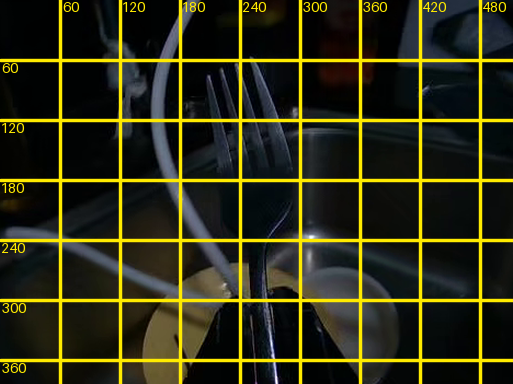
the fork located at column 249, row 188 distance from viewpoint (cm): 12.5
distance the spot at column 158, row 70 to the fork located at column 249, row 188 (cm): 26.1
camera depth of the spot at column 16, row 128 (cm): 36.8
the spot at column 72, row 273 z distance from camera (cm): 38.1
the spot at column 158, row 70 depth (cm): 35.6
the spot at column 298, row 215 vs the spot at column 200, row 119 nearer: spot at column 200, row 119
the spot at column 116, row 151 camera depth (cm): 47.3
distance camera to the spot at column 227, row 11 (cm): 58.7
